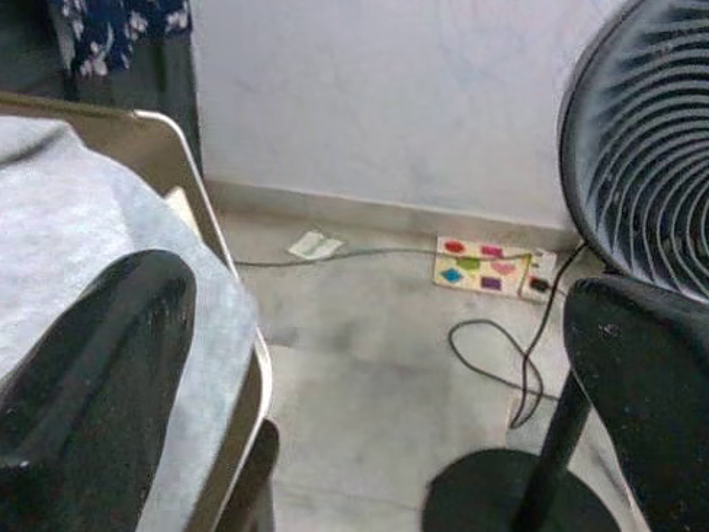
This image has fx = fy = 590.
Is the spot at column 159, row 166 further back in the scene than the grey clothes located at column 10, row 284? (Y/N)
Y
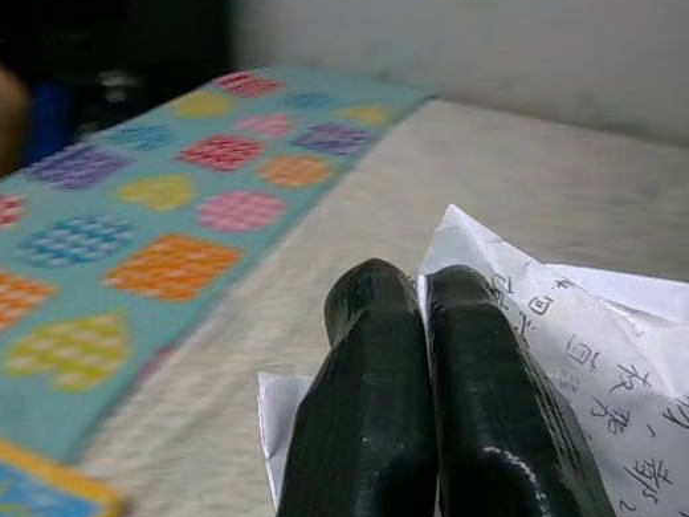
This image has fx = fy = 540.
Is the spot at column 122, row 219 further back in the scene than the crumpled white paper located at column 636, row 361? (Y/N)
Y
